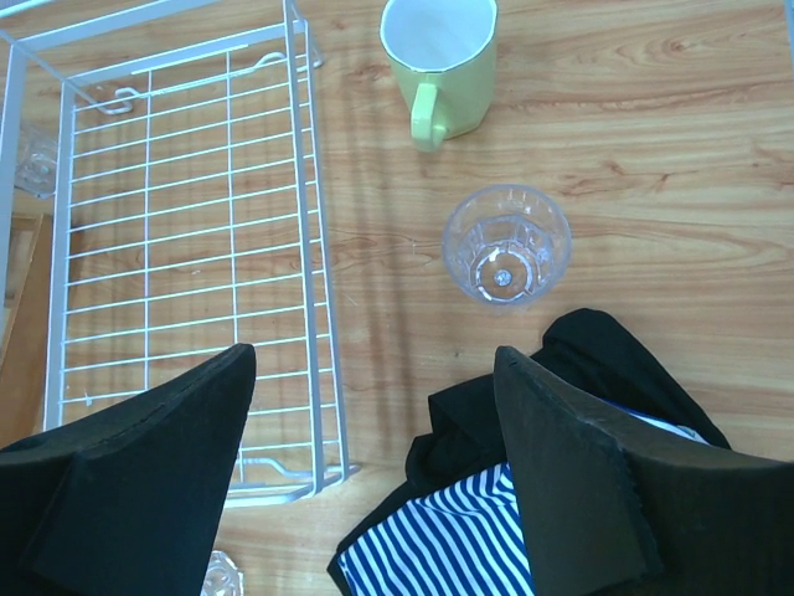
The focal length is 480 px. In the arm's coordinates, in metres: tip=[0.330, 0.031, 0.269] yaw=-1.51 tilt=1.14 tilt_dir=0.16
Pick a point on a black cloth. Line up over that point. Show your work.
Black cloth: pixel (588, 348)
Spot straight below the gripper: (445, 397)
Offset right in the picture ≈ 0.102 m
Offset up in the picture ≈ 0.032 m
Picture right, in the arm's axes = (cos(yaw), sin(yaw)) = (cos(-1.51), sin(-1.51)) = (0.061, -0.998)
Picture up, in the arm's axes = (-sin(yaw), cos(yaw)) = (0.998, 0.061)
Move = offset right × picture right + offset up × picture up = 0.102 × (0.061, -0.998) + 0.032 × (0.998, 0.061) = (0.038, -0.100) m
New position = tip + move = (0.330, 0.031) + (0.038, -0.100) = (0.368, -0.069) m
Length of the move = √(0.038² + (-0.100)²) = 0.107 m
Lined up to begin with (within 0.02 m)? 0.107 ≥ 0.02, so no
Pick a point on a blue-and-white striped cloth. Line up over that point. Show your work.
Blue-and-white striped cloth: pixel (453, 540)
Spot straight below the gripper: (445, 397)
Offset right in the picture ≈ 0.004 m
Offset up in the picture ≈ -0.098 m
Picture right, in the arm's axes = (cos(yaw), sin(yaw)) = (cos(-1.51), sin(-1.51)) = (0.061, -0.998)
Picture up, in the arm's axes = (-sin(yaw), cos(yaw)) = (0.998, 0.061)
Move = offset right × picture right + offset up × picture up = 0.004 × (0.061, -0.998) + (-0.098) × (0.998, 0.061) = (-0.098, -0.010) m
New position = tip + move = (0.330, 0.031) + (-0.098, -0.010) = (0.232, 0.021) m
Length of the move = √((-0.098)² + (-0.010)²) = 0.099 m
Lined up to begin with (within 0.02 m)? 0.099 ≥ 0.02, so no
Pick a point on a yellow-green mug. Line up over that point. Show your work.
Yellow-green mug: pixel (439, 42)
Spot straight below the gripper: (445, 397)
Offset right in the picture ≈ 0.008 m
Offset up in the picture ≈ 0.272 m
Picture right, in the arm's axes = (cos(yaw), sin(yaw)) = (cos(-1.51), sin(-1.51)) = (0.061, -0.998)
Picture up, in the arm's axes = (-sin(yaw), cos(yaw)) = (0.998, 0.061)
Move = offset right × picture right + offset up × picture up = 0.008 × (0.061, -0.998) + 0.272 × (0.998, 0.061) = (0.272, 0.009) m
New position = tip + move = (0.330, 0.031) + (0.272, 0.009) = (0.602, 0.040) m
Length of the move = √(0.272² + 0.009²) = 0.272 m
Lined up to begin with (within 0.02 m)? 0.272 ≥ 0.02, so no
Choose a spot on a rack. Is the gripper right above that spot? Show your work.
Rack: pixel (191, 253)
Spot straight below the gripper: (445, 397)
Offset right in the picture ≈ -0.247 m
Offset up in the picture ≈ 0.139 m
Picture right, in the arm's axes = (cos(yaw), sin(yaw)) = (cos(-1.51), sin(-1.51)) = (0.061, -0.998)
Picture up, in the arm's axes = (-sin(yaw), cos(yaw)) = (0.998, 0.061)
Move = offset right × picture right + offset up × picture up = -0.247 × (0.061, -0.998) + 0.139 × (0.998, 0.061) = (0.124, 0.255) m
New position = tip + move = (0.330, 0.031) + (0.124, 0.255) = (0.454, 0.286) m
Length of the move = √(0.124² + 0.255²) = 0.284 m
Lined up (within 0.02 m)? 0.284 ≥ 0.02, so no
